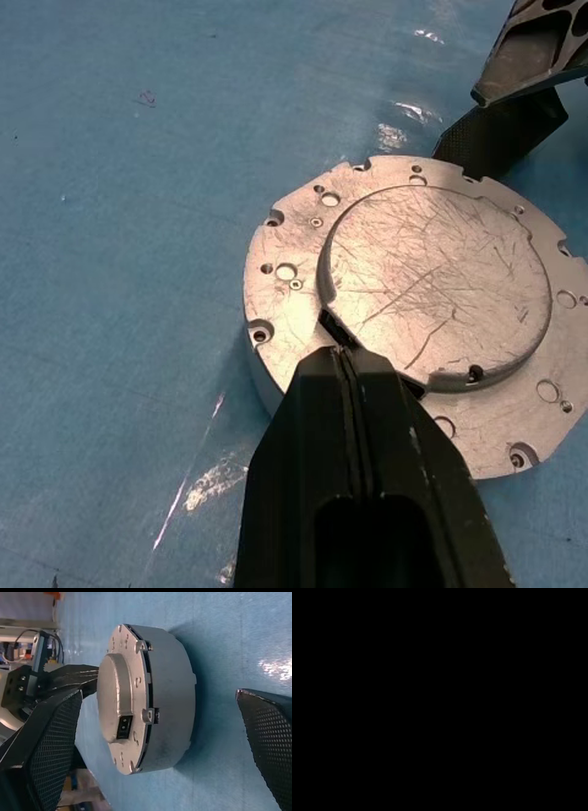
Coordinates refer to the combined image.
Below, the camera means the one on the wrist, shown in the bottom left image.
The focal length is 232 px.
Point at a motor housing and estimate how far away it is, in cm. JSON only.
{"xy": [168, 700], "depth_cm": 11.7}
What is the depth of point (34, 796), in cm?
6.1
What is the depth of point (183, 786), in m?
0.153
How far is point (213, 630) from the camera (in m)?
0.130
